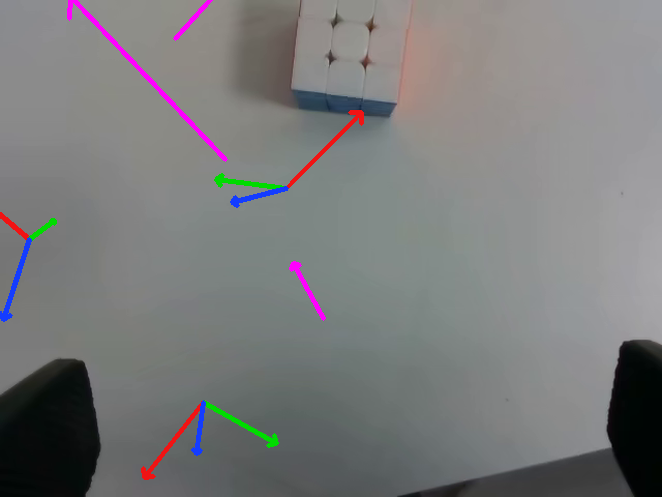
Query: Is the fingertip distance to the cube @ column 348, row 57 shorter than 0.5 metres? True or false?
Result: true
